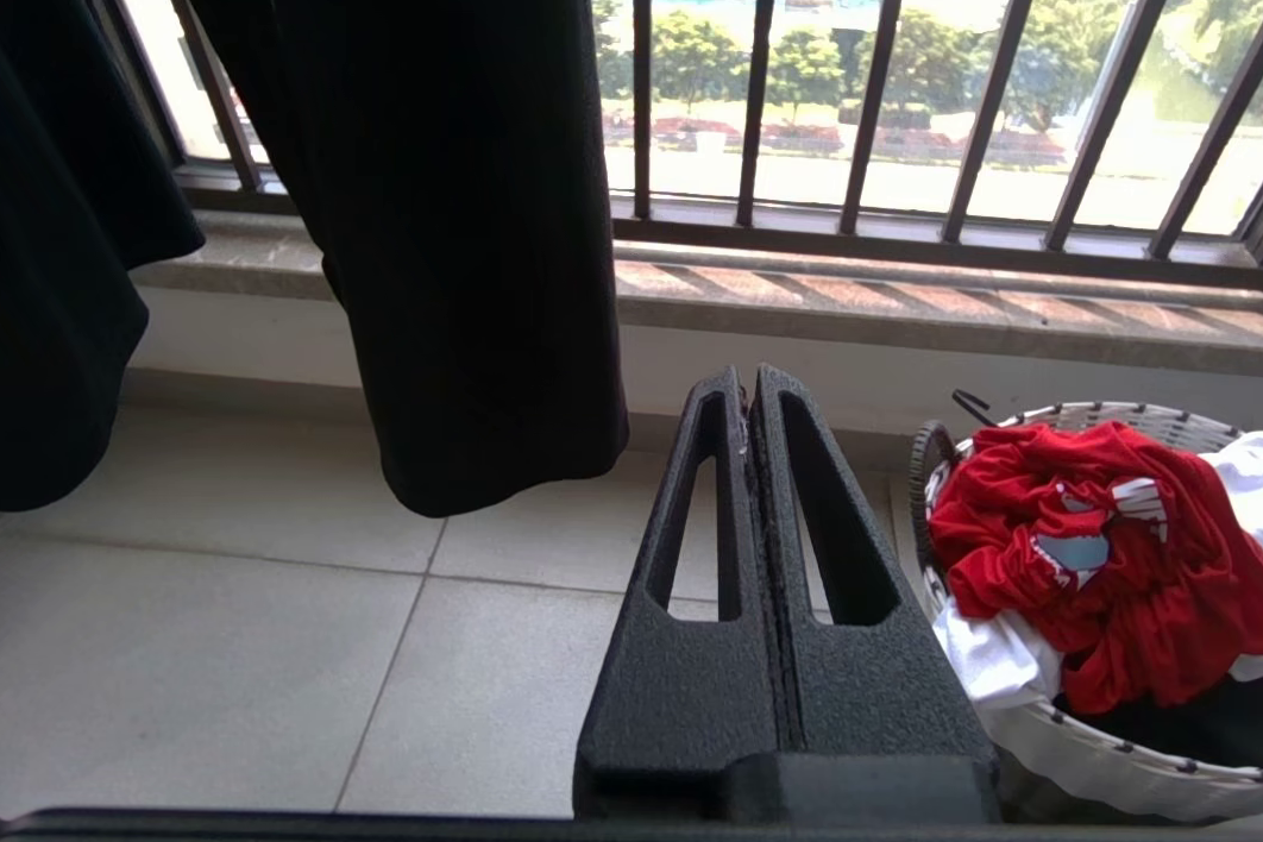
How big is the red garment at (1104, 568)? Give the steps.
True size ≈ 21.8 cm
Endpoints: (1015, 427), (1187, 699)
Size in the image = √((1187 − 1015)² + (699 − 427)²) = 322 px
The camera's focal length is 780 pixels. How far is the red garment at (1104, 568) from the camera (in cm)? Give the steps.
Distance = focal length × true size / size in the image = 780 × 21.8 / 322 = 52.8 cm
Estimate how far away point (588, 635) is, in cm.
92.4
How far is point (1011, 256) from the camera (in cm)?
94.2
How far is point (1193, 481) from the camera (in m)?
0.50
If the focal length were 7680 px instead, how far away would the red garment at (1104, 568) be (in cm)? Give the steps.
Distance = focal length × true size / size in the image = 7680 × 21.8 / 322 = 520.0 cm
